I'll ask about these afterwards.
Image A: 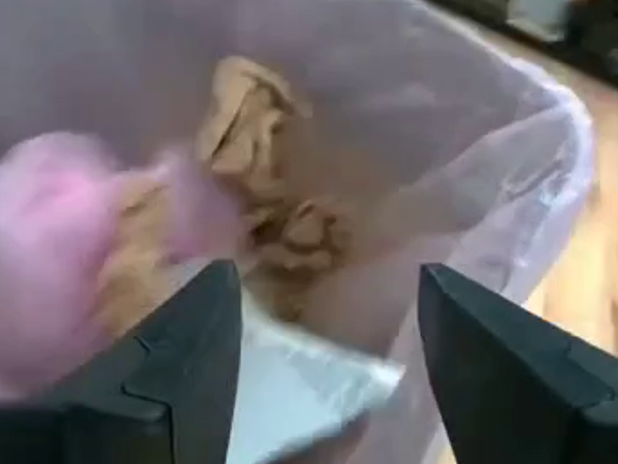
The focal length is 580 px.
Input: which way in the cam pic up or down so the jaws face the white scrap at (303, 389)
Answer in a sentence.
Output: I'd say down.
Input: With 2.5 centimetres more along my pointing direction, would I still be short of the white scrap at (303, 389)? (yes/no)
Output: yes
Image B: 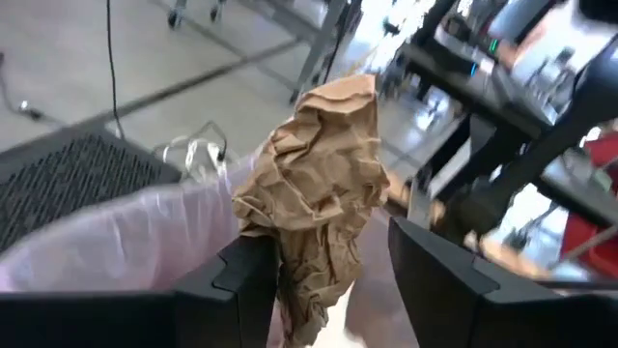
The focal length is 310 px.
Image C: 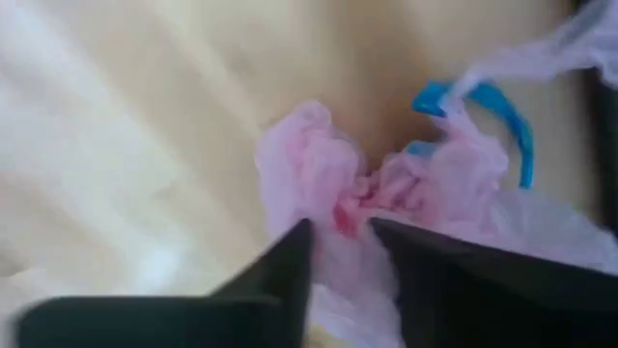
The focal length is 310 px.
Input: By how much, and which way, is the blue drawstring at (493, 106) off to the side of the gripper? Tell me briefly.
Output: From here, 7.9 centimetres to the right.
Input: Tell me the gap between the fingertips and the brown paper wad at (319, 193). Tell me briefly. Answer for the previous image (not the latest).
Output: Looks like 2.9 centimetres.
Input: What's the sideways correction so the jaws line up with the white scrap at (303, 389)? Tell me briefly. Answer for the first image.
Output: For the white scrap at (303, 389): 0.6 centimetres to the left.
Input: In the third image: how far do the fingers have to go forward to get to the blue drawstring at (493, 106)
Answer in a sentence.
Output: It's 5.9 centimetres.
